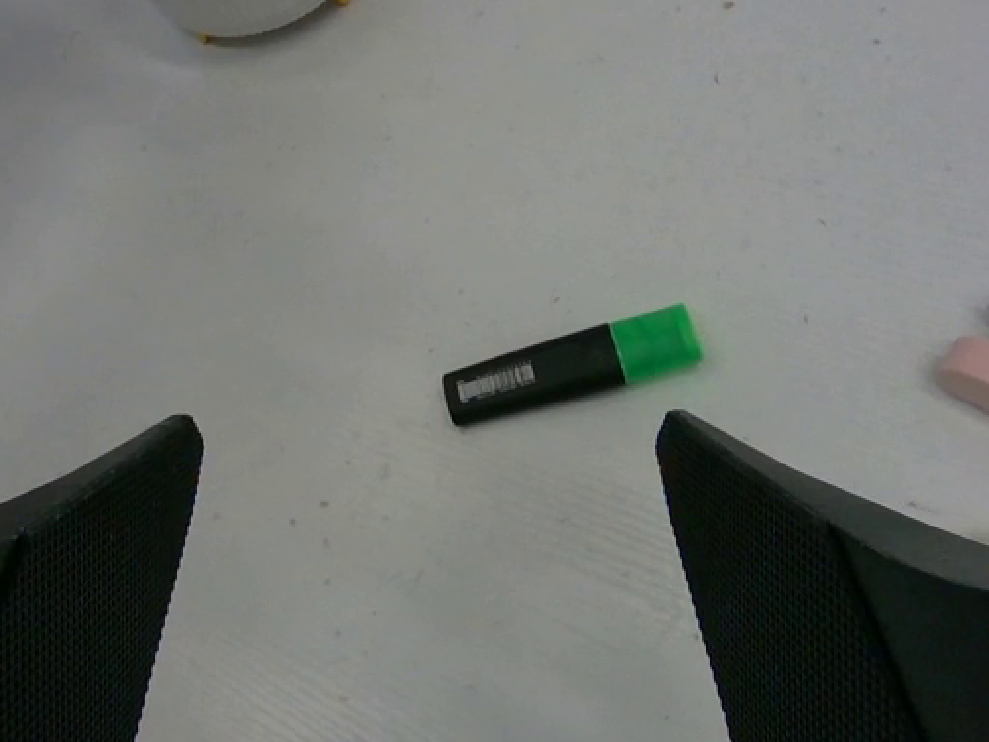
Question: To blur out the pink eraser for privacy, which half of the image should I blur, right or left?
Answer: Right.

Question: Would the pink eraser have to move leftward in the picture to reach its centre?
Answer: Yes.

